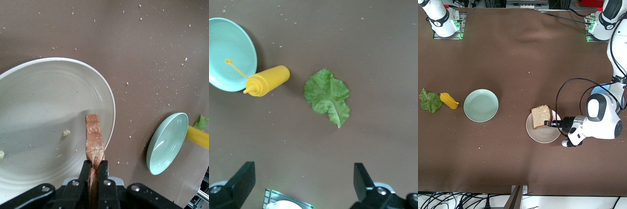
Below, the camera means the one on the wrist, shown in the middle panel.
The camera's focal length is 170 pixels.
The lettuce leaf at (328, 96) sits 46 centimeters from the camera.
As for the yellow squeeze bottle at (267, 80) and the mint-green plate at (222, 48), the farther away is the mint-green plate.
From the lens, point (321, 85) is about 46 centimeters away.
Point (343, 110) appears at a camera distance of 47 centimeters.
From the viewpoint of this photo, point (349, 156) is 52 centimeters away.
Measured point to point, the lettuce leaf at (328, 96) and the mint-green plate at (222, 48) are 33 centimeters apart.
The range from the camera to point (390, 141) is 47 centimeters.
